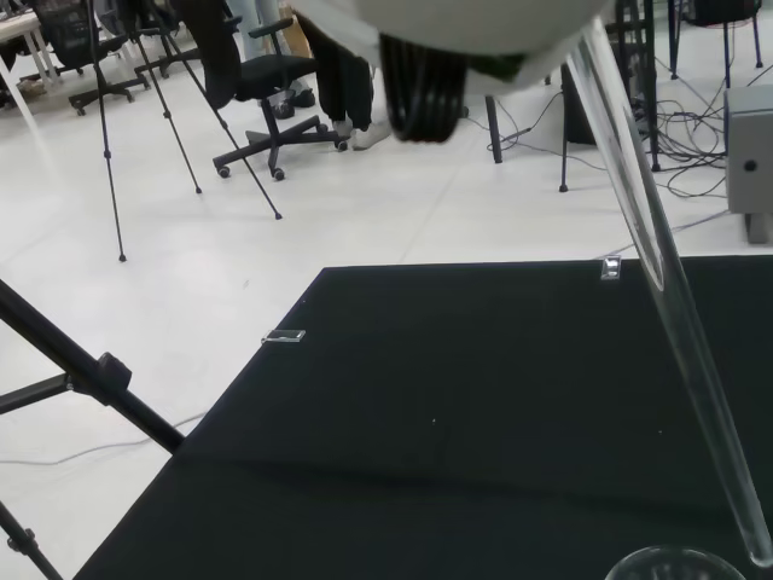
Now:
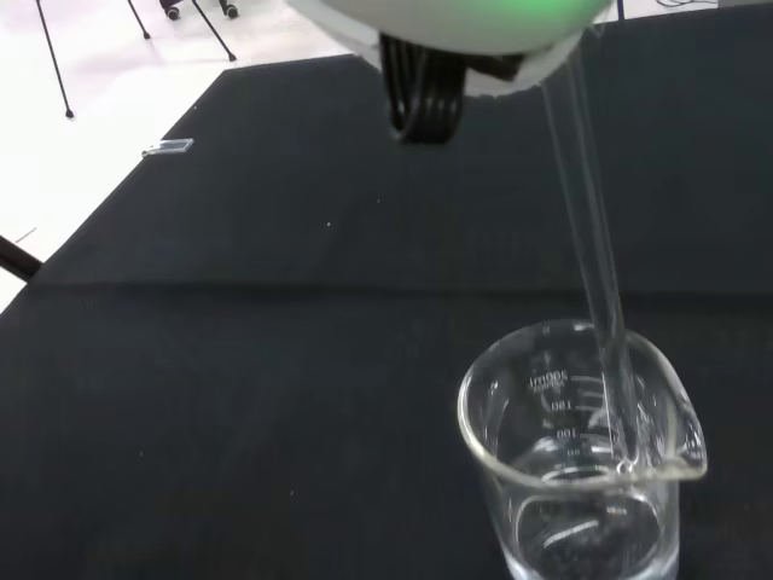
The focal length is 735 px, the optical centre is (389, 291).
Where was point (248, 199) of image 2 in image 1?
[360, 391]
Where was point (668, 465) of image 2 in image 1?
out of view
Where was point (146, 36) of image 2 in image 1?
[198, 191]
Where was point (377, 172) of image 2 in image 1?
[470, 375]
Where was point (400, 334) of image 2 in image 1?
[508, 527]
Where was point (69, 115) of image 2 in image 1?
[122, 259]
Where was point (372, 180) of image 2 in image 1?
[467, 383]
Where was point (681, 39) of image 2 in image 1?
[719, 279]
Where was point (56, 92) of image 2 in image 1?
[113, 238]
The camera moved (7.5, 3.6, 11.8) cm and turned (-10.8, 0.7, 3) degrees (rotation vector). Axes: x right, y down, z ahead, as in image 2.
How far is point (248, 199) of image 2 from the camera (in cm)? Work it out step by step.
In image 1: (360, 391)
Lens distortion: small
Corrected for the turn = (360, 391) rotated by (10.8, -0.7, -3) degrees = (353, 253)
Disparity in x = 353 - 248 = 105 px
Pixels from centre = 353 - 389 = -36 px
Depth = (focal length · move right - pixels from centre · move ahead) / disparity = (735 · 7.5 - (-36) · 11.8) / 105 = (5512.5 - (-424.8)) / 105 = 5937.3 / 105 = 56.5 cm
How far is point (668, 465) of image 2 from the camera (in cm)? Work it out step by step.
In image 1: out of view, so can't triangulate
Depth ≈ 21.1 cm
